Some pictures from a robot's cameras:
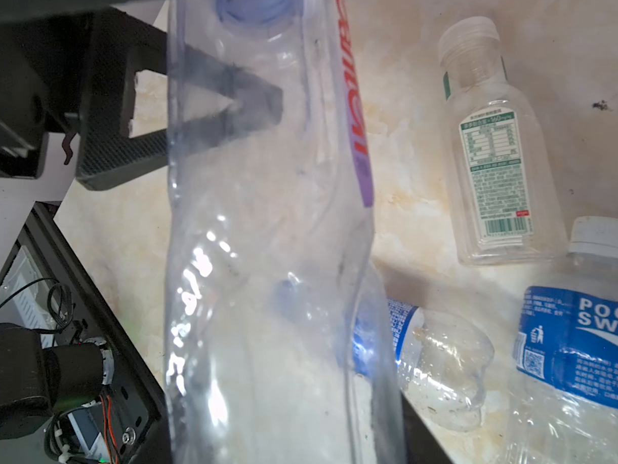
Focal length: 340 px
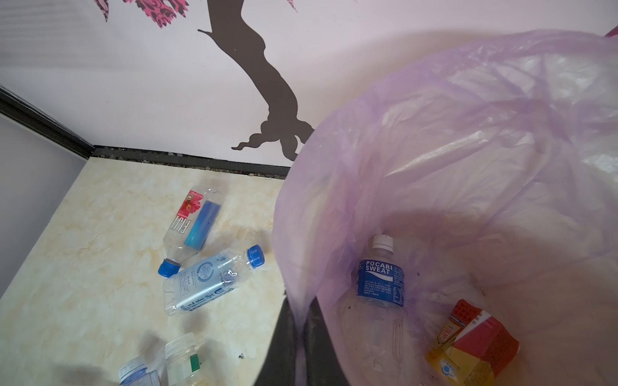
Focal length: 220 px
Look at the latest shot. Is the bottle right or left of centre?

Left

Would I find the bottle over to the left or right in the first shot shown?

Right

